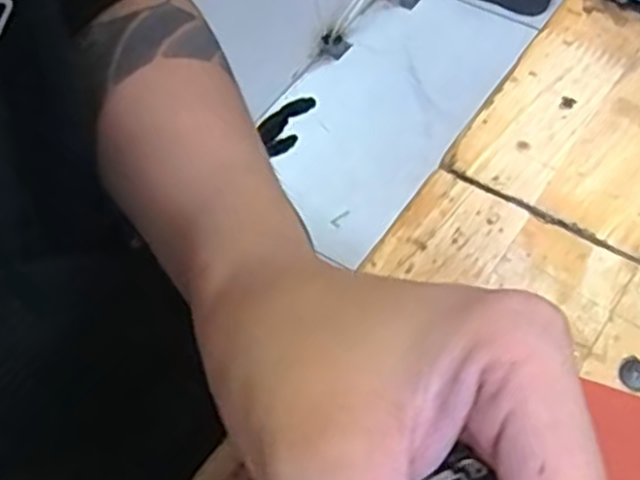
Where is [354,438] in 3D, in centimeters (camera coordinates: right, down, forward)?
(0.8, 4.1, 16.0)

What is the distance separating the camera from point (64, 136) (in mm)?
320

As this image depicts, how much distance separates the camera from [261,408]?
169mm

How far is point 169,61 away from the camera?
325 millimetres

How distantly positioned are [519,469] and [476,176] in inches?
7.20

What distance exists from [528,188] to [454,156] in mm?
35

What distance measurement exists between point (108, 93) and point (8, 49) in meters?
0.046

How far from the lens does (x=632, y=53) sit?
0.341m

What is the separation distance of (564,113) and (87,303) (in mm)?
211

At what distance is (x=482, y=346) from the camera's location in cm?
16.1

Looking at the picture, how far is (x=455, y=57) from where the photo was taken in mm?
1494

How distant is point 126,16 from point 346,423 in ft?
0.806

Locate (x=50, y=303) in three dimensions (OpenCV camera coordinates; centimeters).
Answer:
(-9.2, 2.1, 28.5)

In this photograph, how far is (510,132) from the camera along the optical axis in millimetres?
327

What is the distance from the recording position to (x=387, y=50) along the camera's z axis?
59.23 inches

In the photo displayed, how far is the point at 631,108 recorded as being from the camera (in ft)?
1.063

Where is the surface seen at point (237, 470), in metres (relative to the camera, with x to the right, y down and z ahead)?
(-0.026, 0.076, 0.264)

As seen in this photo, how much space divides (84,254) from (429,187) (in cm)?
13.6
